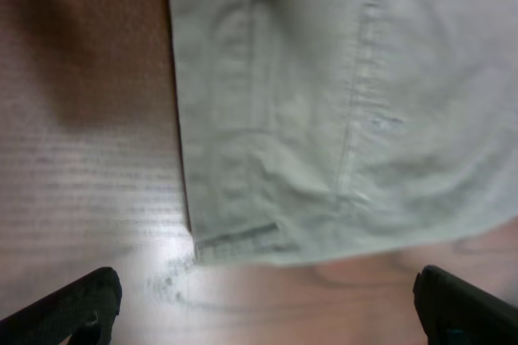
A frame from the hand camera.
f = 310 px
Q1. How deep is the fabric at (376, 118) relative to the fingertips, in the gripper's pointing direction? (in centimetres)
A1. 14.5

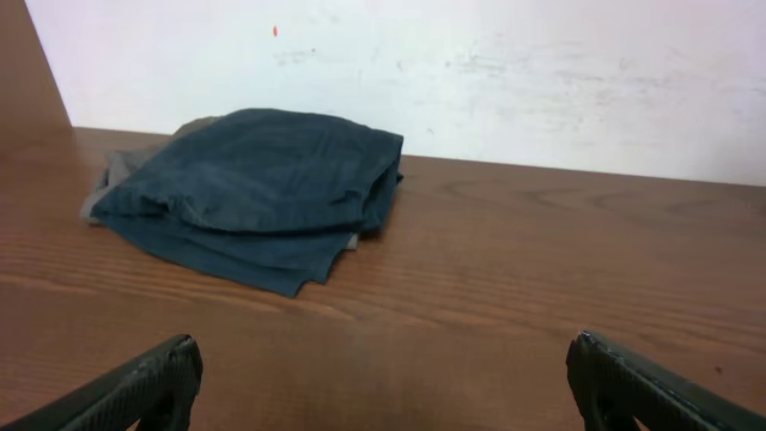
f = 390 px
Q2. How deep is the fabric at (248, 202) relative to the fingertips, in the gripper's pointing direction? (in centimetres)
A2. 27.9

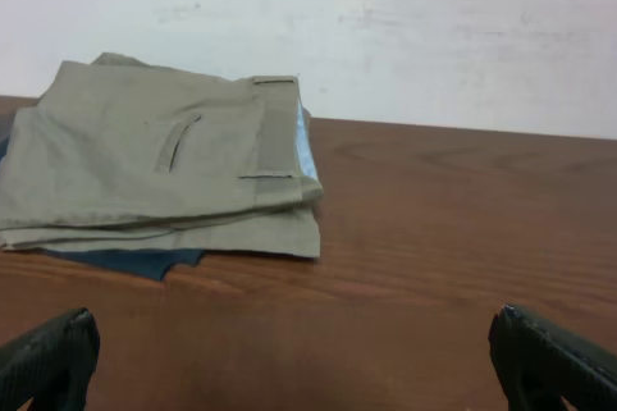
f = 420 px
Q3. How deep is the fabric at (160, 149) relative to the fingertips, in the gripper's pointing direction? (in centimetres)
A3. 26.3

